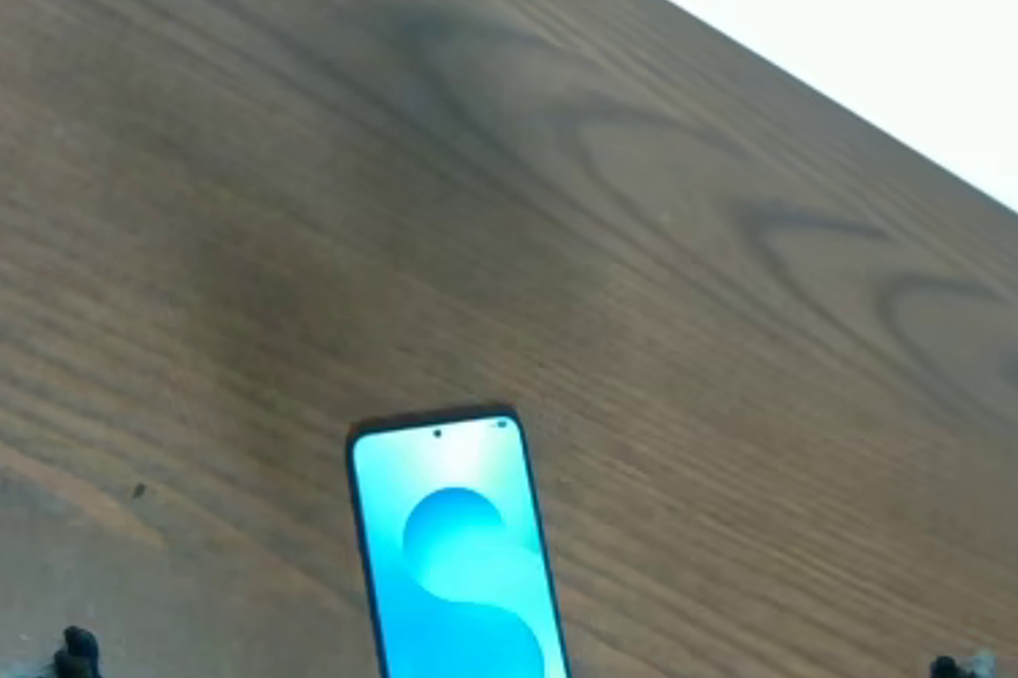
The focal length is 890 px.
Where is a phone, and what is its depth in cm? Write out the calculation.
Position in the image: (447, 513)
Edges: (376, 634), (556, 604)
Size in pixels = √((556 − 376)² + (634 − 604)²) = 182 px
Actual size ≈ 7.4 cm
Distance from the camera = focal length × actual size / size in pixels = 890 × 7.4 / 182 = 36.2 cm
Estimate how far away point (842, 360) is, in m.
0.464
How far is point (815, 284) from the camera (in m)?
0.468
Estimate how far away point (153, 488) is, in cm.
32.2
